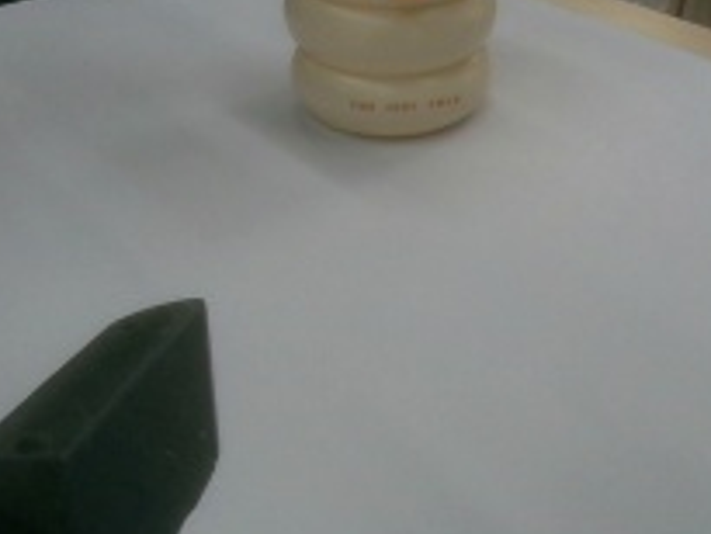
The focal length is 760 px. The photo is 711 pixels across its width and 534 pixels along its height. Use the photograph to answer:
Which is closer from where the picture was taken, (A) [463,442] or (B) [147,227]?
(A) [463,442]

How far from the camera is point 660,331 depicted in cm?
26.1

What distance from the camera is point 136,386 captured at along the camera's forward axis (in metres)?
0.080

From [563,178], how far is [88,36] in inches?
12.21

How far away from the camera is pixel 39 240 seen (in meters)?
0.321

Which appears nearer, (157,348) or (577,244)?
(157,348)

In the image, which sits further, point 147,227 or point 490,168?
point 490,168

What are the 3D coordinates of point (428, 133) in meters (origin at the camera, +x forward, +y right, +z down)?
(0.372, 0.037, -0.066)

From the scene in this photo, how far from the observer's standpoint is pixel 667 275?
0.935 ft

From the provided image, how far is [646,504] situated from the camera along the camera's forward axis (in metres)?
0.207

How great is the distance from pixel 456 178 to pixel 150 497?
28.1 cm

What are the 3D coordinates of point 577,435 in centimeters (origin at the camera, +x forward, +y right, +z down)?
(22.8, 6.9, 5.2)

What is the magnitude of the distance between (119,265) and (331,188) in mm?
96

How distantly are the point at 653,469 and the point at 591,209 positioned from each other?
13.7 cm

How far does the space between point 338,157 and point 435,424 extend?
0.166 metres

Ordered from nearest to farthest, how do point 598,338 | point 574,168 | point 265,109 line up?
point 598,338, point 574,168, point 265,109

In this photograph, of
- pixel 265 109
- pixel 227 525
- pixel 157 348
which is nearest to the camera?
pixel 157 348

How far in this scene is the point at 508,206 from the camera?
326 millimetres

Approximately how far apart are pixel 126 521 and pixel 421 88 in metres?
0.303

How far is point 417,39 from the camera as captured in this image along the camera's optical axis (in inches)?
13.32

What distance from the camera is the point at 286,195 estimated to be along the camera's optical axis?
13.36 inches

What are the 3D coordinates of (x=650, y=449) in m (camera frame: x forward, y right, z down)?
(0.222, 0.091, 0.056)

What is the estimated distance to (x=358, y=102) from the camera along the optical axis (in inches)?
14.11
